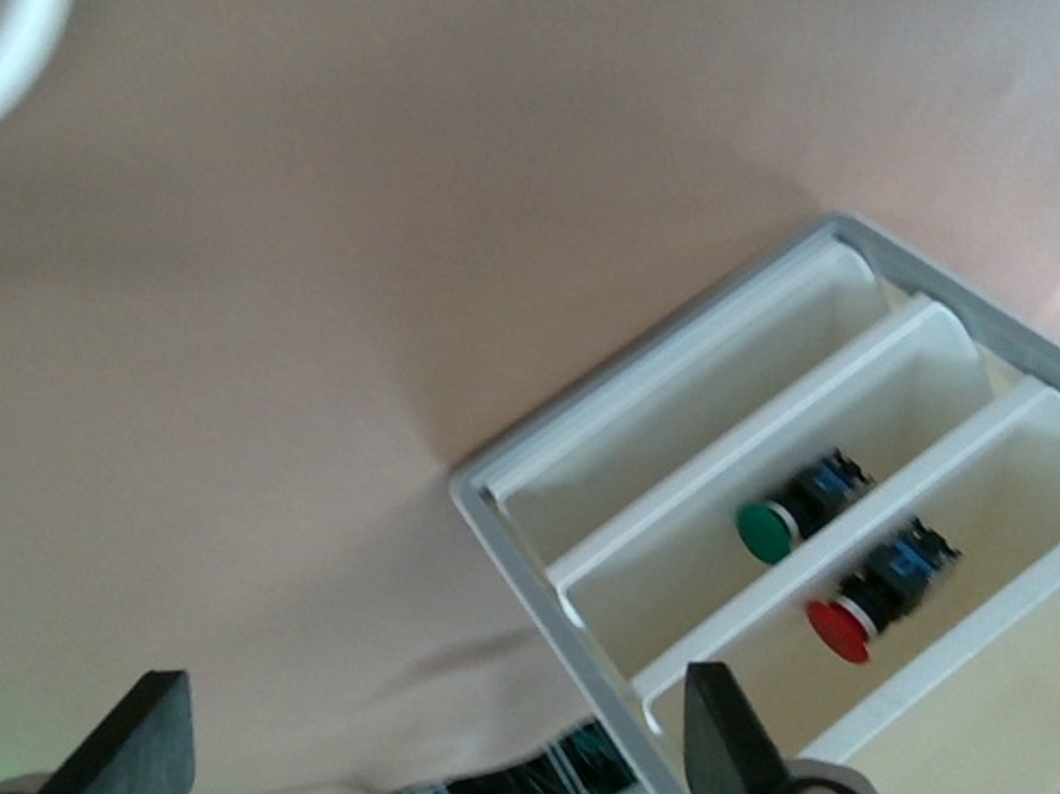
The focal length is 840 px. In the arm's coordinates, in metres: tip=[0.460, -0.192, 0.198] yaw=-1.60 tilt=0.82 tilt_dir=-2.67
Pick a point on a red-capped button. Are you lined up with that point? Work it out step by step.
Red-capped button: at (838, 628)
Where the gripper would land, going straight down: (189, 185)
Gap right in the image ≈ 0.224 m
Gap up in the image ≈ -0.241 m
Image right, in the arm's axes = (cos(yaw), sin(yaw)) = (cos(-1.60), sin(-1.60)) = (-0.029, -1.000)
Image up, in the arm's axes = (-sin(yaw), cos(yaw)) = (1.000, -0.029)
Move = gap right * image right + gap up * image up = 0.224 * (-0.029, -1.000) + (-0.241) * (1.000, -0.029) = (-0.247, -0.217) m
Target = tip + move = (0.460, -0.192) + (-0.247, -0.217) = (0.213, -0.409) m
Length of the move = sqrt((-0.247)^2 + (-0.217)^2) = 0.329 m
Lined up (within 0.02 m)? 0.329 >= 0.02, so no
